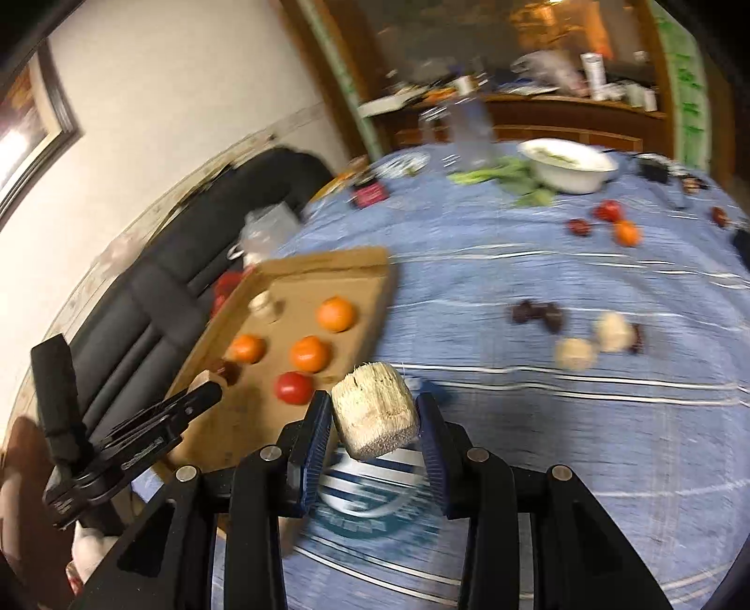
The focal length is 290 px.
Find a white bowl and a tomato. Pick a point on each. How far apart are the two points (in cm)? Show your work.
White bowl: at (584, 170), depth: about 25.8 cm
Tomato: at (293, 388), depth: about 23.0 cm
Difference in the image plane: about 42.8 cm
Depth difference = 25.8 - 23.0 = 2.8 cm
Straight-line distance = sqrt(difference in the image plane^2 + depth difference^2) = sqrt(42.8^2 + 2.8^2) = 42.9 cm
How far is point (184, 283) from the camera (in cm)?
92.9
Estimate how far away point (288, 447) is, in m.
0.081
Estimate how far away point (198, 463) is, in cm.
23.1
